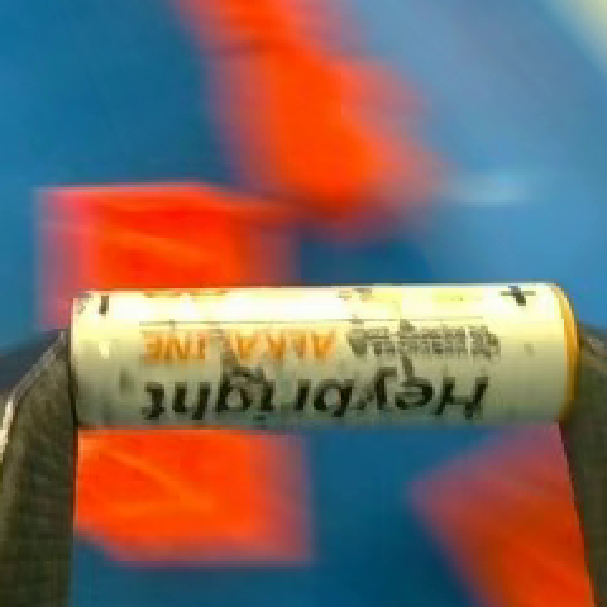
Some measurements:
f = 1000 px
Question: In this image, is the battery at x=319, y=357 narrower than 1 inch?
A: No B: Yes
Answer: B

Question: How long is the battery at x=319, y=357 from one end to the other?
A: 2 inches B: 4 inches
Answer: A

